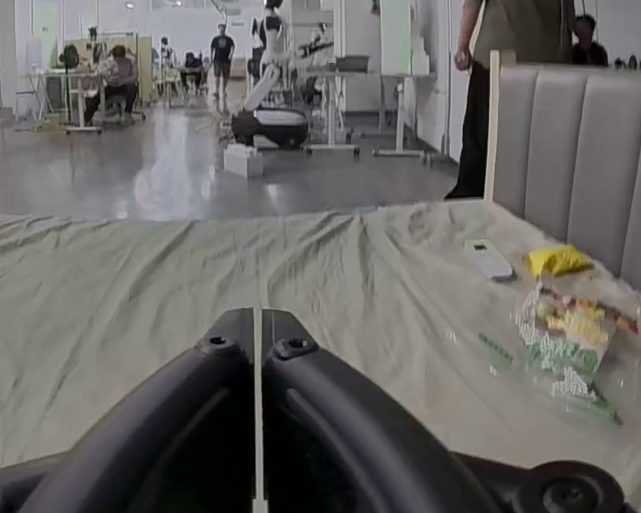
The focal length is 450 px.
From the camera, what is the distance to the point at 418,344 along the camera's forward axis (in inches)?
23.77

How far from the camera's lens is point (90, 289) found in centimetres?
68.5

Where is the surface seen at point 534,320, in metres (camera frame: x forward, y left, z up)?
(0.570, -0.285, -0.100)

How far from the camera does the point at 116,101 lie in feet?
16.959

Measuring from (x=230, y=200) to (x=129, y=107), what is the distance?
11.774 feet

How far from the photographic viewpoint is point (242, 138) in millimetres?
3866

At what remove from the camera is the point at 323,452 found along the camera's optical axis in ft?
0.263

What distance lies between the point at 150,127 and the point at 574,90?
5065 mm

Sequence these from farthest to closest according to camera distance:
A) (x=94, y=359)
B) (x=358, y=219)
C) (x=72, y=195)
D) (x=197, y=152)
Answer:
(x=197, y=152)
(x=72, y=195)
(x=358, y=219)
(x=94, y=359)

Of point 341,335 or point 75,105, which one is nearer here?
point 341,335

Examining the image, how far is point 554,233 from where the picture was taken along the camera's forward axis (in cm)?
87.4

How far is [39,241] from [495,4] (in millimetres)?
2061

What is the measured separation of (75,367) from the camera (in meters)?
0.507

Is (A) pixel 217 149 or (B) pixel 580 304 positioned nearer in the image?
(B) pixel 580 304

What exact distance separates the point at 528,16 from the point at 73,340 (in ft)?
6.907

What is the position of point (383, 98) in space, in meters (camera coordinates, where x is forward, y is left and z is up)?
(4.887, -0.756, 1.774)

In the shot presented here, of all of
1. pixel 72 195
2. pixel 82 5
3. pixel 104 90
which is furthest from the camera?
pixel 82 5

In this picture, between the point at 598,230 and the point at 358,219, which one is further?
the point at 358,219

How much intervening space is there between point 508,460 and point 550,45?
6.503ft

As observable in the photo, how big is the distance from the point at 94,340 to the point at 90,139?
4.555m

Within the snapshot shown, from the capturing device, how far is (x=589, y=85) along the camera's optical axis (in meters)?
0.704

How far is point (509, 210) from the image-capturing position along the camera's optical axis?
1.040 meters

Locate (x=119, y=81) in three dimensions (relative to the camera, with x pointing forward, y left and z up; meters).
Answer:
(5.071, 2.632, 2.193)
